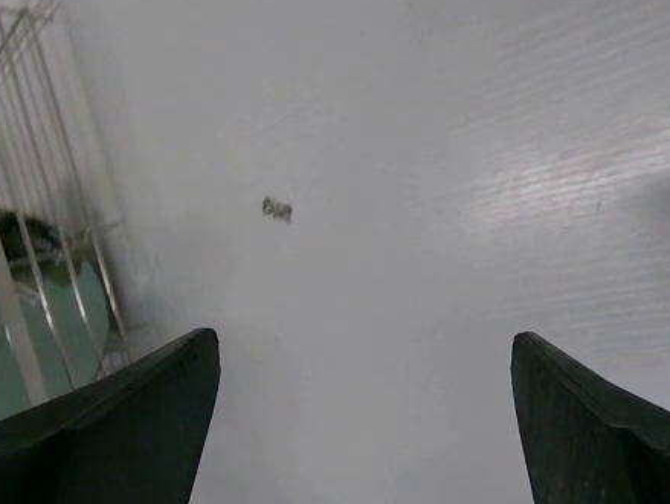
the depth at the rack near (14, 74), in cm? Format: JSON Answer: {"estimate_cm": 63.6}
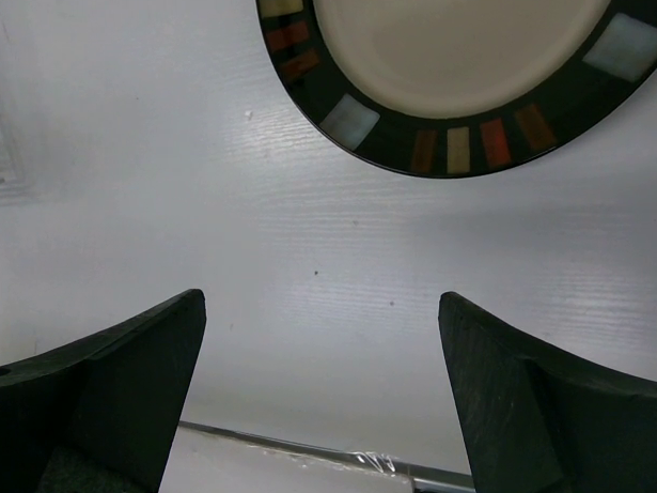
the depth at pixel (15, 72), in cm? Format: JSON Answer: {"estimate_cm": 37.8}
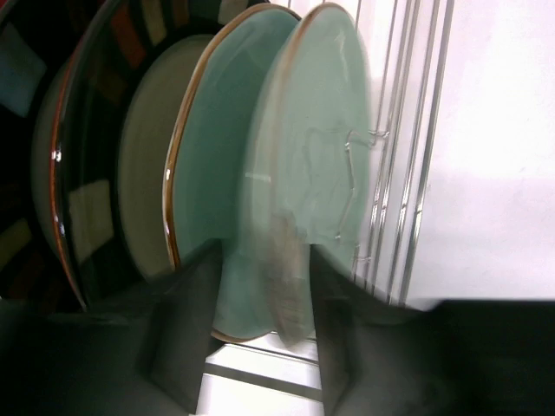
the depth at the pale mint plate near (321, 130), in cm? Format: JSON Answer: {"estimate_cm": 20.1}
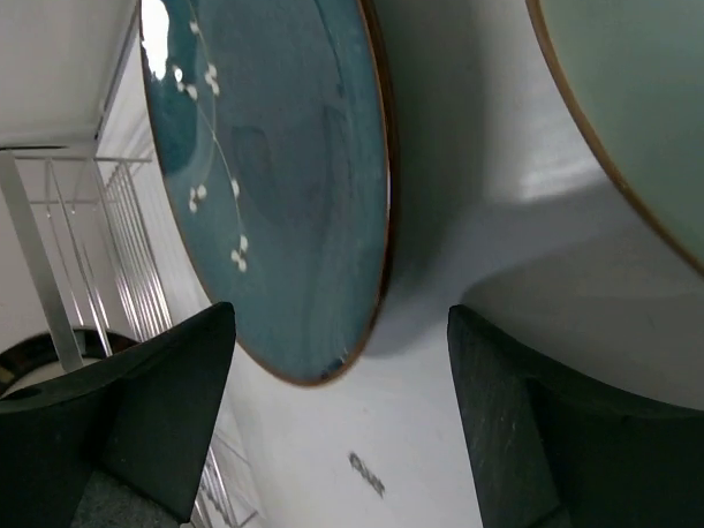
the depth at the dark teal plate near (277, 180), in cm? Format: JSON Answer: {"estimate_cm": 20.7}
